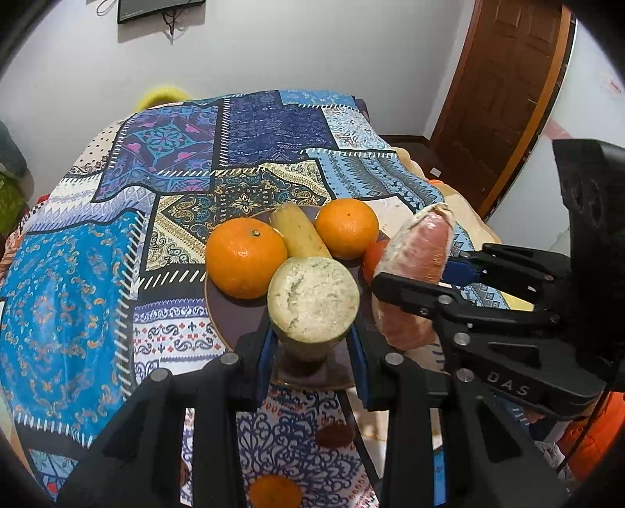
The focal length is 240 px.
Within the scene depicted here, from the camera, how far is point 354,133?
429 millimetres

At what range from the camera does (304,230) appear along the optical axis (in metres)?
0.21

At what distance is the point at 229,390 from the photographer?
0.06 meters

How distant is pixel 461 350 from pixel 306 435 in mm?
130

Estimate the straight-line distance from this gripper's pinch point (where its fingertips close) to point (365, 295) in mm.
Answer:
98

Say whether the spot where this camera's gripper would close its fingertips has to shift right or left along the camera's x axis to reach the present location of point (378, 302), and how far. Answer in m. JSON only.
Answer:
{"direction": "right", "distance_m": 0.042}

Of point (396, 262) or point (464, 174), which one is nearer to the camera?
point (396, 262)

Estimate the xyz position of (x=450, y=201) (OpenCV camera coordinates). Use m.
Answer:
(0.226, -0.083, 0.344)

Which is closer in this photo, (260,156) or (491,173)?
(260,156)

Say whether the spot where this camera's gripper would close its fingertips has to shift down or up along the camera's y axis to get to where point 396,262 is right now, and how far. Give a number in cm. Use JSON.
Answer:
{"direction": "up", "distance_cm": 2.9}

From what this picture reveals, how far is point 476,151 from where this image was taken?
4.823 feet

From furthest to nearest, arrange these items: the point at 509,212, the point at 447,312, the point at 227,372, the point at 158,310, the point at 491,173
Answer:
the point at 491,173 → the point at 509,212 → the point at 158,310 → the point at 447,312 → the point at 227,372

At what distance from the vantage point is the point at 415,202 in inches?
12.38

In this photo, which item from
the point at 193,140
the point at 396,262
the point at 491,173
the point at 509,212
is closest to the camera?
the point at 396,262

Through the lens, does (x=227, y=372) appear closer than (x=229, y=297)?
Yes

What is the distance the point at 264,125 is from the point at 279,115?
42 millimetres

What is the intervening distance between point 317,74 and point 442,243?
140.1cm

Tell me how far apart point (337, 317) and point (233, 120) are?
18.05 inches

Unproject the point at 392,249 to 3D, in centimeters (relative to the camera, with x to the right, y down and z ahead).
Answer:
(4.8, -0.1, 13.9)

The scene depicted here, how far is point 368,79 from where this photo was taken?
1.25m

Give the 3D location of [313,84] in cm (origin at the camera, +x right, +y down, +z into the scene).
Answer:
(-0.1, -96.1, 114.4)

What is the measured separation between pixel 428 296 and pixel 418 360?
11.3 centimetres

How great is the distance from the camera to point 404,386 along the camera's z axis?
6.2 centimetres

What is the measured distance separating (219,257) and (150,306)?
8.9 cm

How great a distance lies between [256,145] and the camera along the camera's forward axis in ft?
1.20

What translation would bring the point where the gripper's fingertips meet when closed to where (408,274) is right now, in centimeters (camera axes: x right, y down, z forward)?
(5.6, -2.2, 0.2)

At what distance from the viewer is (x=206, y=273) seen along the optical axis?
0.19 metres
